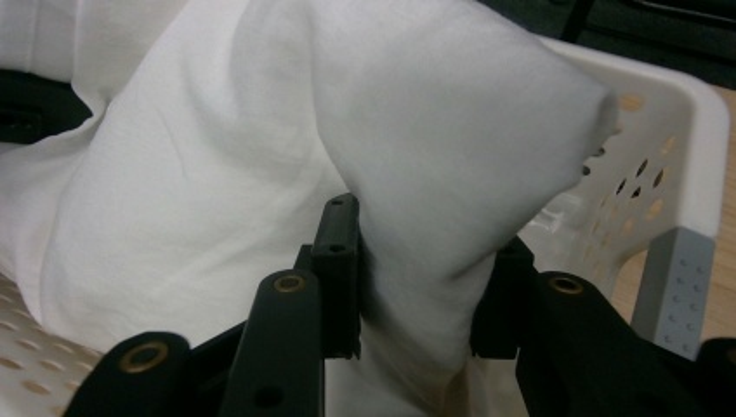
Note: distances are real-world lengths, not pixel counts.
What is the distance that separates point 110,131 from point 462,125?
127 mm

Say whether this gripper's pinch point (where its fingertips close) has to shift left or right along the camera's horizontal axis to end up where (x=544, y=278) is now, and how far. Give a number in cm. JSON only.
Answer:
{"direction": "right", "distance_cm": 2.5}

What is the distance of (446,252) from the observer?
0.233 ft

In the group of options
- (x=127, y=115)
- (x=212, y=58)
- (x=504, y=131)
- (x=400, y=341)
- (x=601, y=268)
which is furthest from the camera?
(x=601, y=268)

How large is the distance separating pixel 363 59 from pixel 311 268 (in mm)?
44

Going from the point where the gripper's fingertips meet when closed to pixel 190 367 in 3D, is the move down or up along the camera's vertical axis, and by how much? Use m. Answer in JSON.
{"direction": "down", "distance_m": 0.018}

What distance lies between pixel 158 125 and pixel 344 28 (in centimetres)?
6.8

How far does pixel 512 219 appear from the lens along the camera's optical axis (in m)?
0.06

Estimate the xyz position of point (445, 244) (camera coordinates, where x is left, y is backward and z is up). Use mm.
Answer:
(-15, -71, -7)

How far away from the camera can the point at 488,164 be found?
0.06 m

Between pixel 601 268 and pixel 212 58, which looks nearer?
pixel 212 58

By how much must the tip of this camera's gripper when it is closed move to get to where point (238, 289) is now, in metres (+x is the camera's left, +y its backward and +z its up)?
(0.048, -0.002, -0.018)

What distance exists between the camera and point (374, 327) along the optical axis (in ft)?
0.29

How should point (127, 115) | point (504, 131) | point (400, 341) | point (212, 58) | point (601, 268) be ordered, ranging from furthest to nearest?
point (601, 268)
point (127, 115)
point (212, 58)
point (400, 341)
point (504, 131)

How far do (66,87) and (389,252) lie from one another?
131 millimetres

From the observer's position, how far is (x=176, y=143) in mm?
112

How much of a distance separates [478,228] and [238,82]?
79mm

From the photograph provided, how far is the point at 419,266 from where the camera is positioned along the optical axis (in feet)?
0.25

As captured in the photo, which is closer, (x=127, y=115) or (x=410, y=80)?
(x=410, y=80)

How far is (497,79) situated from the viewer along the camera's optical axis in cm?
6.0

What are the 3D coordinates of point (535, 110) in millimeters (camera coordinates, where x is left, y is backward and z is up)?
(-25, -57, 15)

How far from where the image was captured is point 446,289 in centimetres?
7.5

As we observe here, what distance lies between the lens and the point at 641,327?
4.23 inches

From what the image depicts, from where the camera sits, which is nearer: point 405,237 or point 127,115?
point 405,237

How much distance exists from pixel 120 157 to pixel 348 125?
93 mm

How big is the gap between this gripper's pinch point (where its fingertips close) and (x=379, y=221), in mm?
30

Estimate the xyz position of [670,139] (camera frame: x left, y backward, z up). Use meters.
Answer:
(-0.116, -0.144, 0.026)
